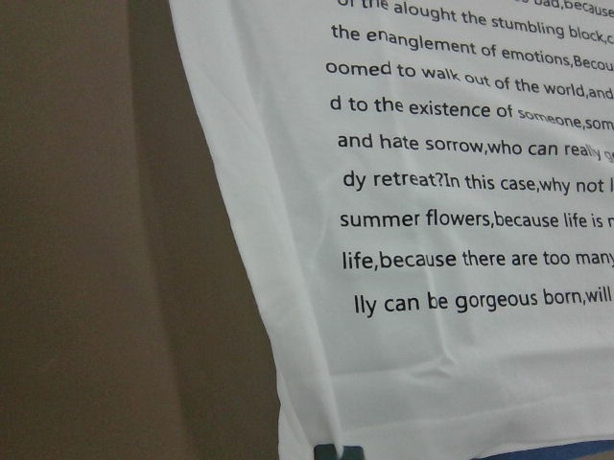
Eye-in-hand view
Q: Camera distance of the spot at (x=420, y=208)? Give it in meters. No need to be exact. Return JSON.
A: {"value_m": 0.24}
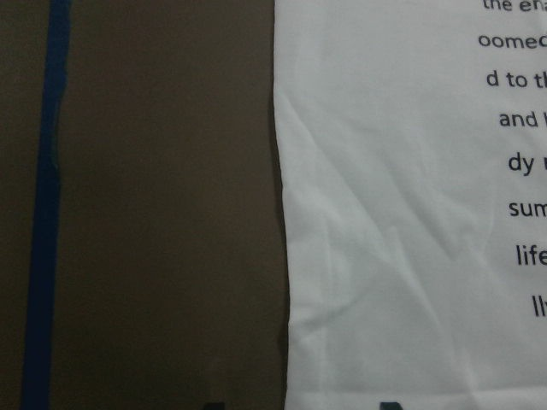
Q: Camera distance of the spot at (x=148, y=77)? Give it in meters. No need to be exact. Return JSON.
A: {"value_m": 0.18}
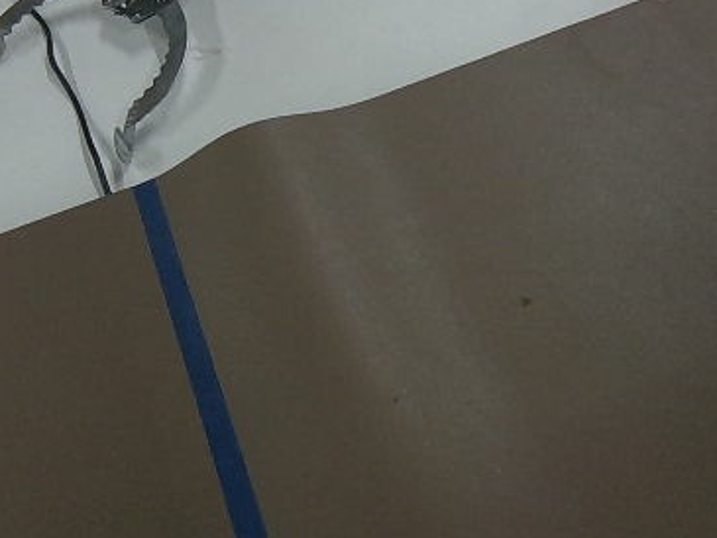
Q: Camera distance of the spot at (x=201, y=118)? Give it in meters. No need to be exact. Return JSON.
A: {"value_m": 0.54}
